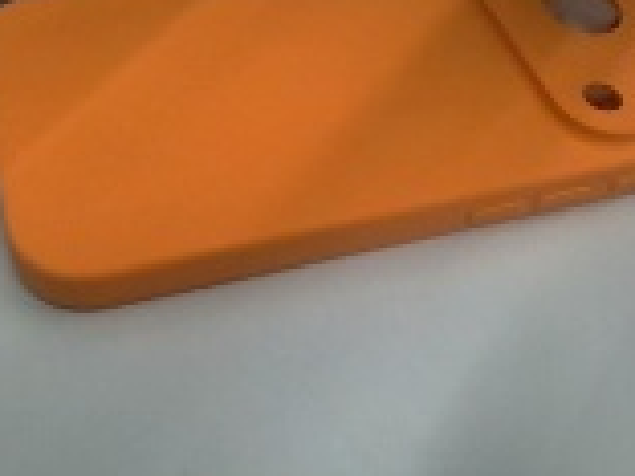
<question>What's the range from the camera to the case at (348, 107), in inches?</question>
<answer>6.9 in.</answer>
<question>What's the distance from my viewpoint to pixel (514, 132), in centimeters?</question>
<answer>17.6 cm.</answer>
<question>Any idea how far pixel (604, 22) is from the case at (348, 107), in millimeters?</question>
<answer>65 mm.</answer>
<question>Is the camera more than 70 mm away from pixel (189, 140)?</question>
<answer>Yep.</answer>
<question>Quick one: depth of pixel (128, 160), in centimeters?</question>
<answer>16.2 cm.</answer>
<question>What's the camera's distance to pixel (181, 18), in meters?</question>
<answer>0.187 m.</answer>
